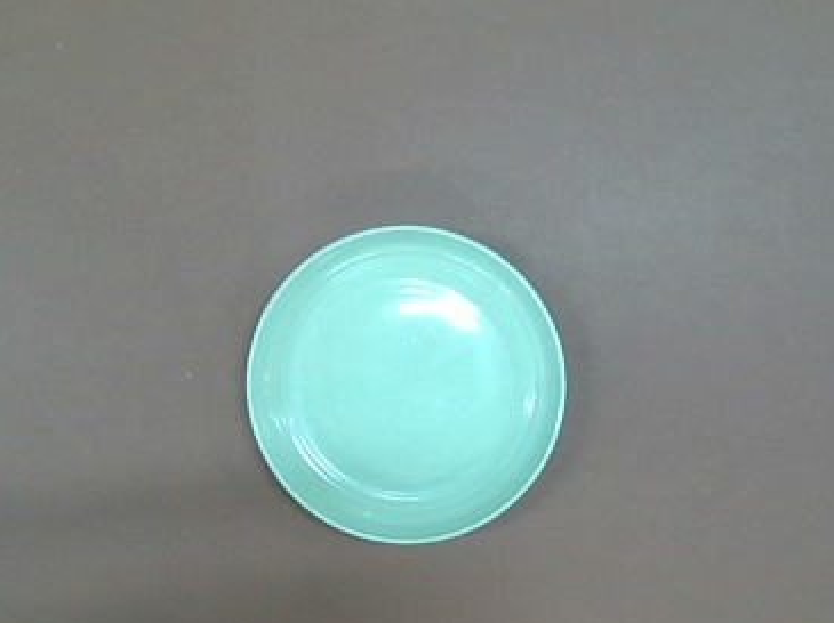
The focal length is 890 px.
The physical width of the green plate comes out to 20cm.
